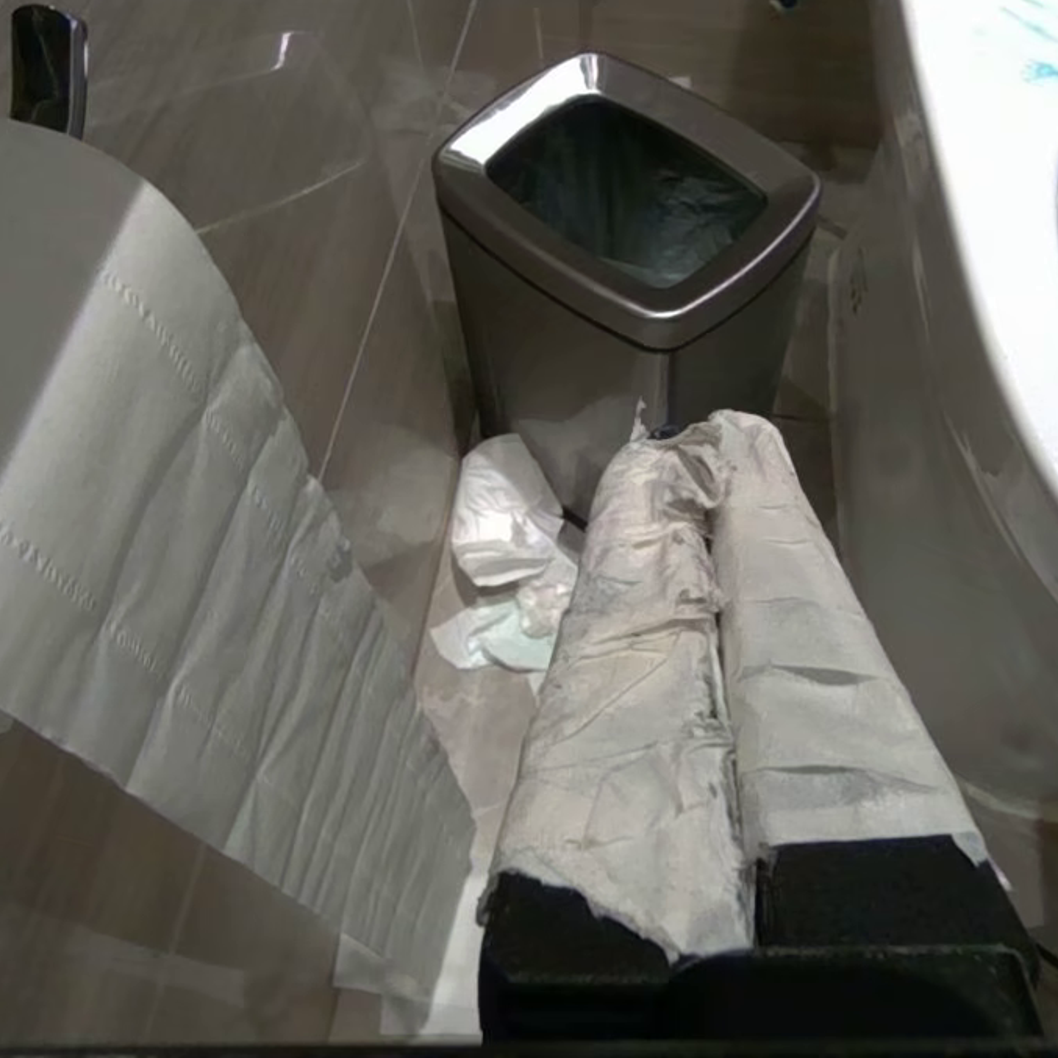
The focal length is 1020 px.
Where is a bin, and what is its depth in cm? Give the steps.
Pixel: (625, 203)
Endpoints: (467, 351), (795, 160)
Span in the image = √((795 - 467)² + (351 - 160)²) = 380 px
Physical span ≈ 27.3 cm
Depth = focal length × physical span / span in the image = 1020 × 27.3 / 380 = 73.3 cm
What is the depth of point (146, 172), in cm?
34.9
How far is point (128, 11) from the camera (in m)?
0.331
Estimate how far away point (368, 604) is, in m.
0.350
